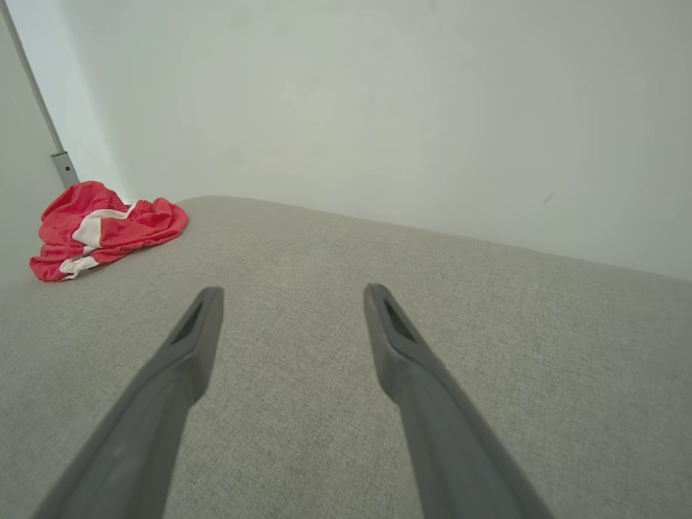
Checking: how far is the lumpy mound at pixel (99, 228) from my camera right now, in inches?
15.1 inches.
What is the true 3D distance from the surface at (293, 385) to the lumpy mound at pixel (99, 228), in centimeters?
32.6 centimeters.
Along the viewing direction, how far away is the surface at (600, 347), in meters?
0.243 meters.
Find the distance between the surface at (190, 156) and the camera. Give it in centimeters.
84.0 centimeters.
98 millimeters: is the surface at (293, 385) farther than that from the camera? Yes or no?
Yes.
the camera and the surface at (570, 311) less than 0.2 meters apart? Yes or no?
No.
